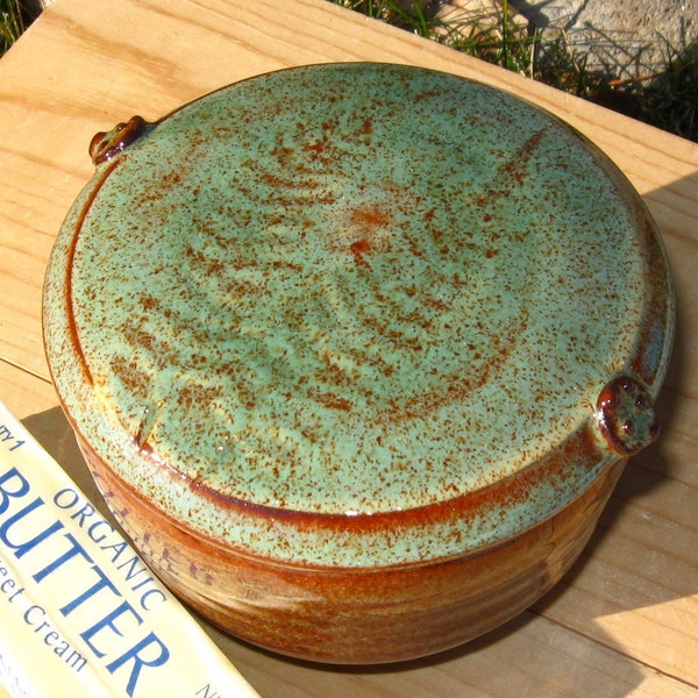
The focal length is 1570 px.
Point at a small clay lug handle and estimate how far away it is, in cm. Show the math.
Pixel: (626, 415)
Edge pixels: (619, 376), (634, 453)
Span in pixels = √((634 - 619)² + (453 - 376)²) = 78 px
Actual span ≈ 1.7 cm
Distance = focal length · actual span / span in pixels = 1570 · 1.7 / 78 = 34.2 cm
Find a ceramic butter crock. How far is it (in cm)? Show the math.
Pixel: (356, 353)
Edge pixels: (44, 306), (654, 394)
Span in pixels = √((654 - 44)² + (394 - 306)²) = 616 px
Actual span ≈ 13.4 cm
Distance = focal length · actual span / span in pixels = 1570 · 13.4 / 616 = 34.2 cm
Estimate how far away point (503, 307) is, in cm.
34.1
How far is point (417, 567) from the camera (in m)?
0.322
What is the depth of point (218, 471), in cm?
32.4
